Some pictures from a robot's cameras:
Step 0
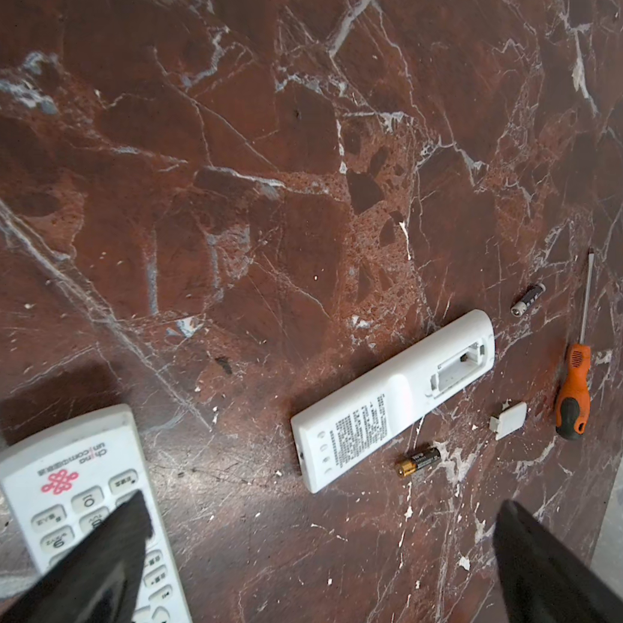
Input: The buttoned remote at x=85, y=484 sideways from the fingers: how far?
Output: left: 0.094 meters
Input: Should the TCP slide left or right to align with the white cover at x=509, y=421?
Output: right
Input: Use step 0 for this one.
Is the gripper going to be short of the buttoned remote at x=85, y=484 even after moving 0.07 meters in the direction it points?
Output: no
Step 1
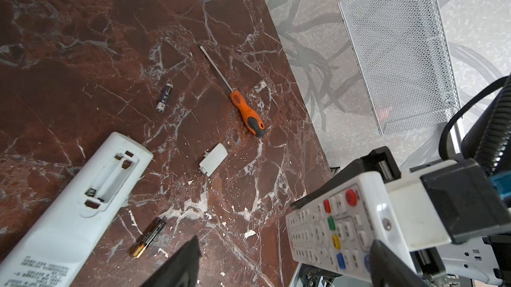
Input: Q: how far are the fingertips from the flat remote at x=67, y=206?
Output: 0.222 meters
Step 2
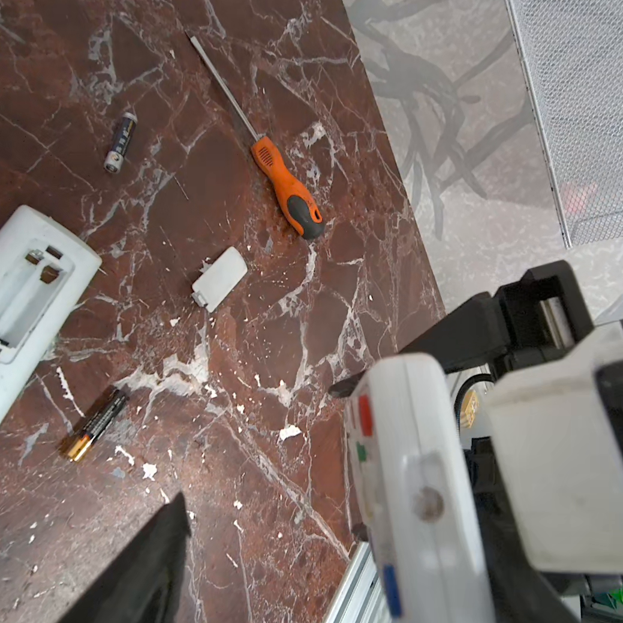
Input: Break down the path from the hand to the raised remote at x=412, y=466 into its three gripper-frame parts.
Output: right: 0.017 meters; up: 0.032 meters; back: 0.011 meters
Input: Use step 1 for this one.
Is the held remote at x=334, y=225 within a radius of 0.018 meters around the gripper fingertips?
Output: no
